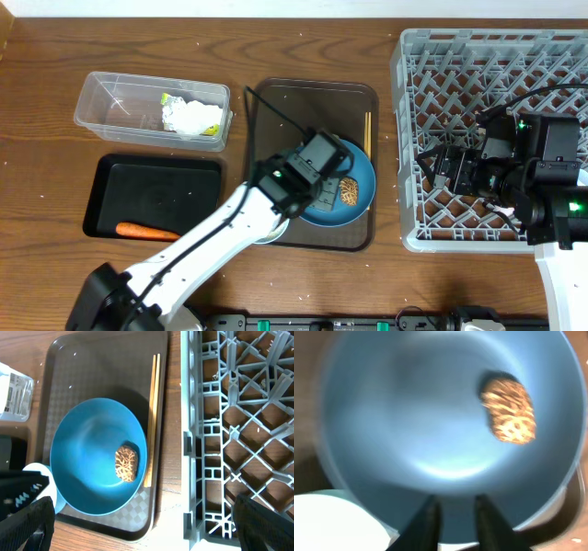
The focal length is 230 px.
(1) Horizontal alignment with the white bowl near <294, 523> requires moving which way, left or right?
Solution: left
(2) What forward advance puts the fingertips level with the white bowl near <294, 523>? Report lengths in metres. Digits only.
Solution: 0.047
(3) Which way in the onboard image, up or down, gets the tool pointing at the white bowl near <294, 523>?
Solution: down
